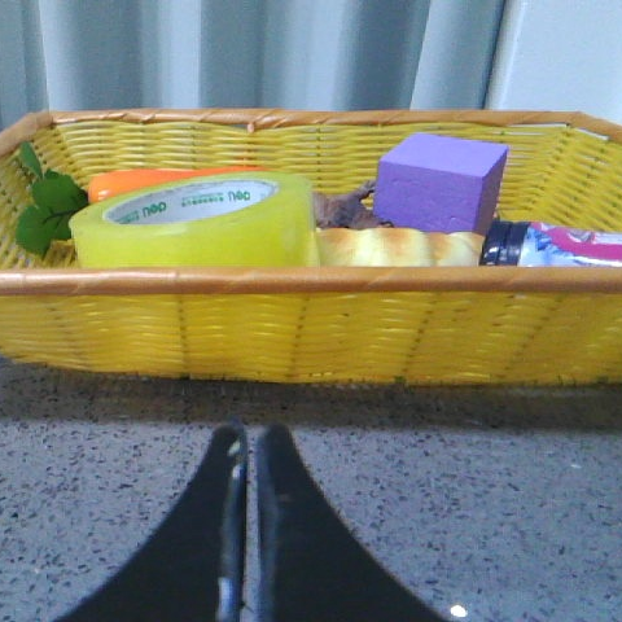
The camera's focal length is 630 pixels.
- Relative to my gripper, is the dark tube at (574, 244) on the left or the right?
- right
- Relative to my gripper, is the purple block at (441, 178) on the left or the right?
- right
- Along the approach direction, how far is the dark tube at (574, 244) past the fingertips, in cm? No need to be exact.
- about 18 cm
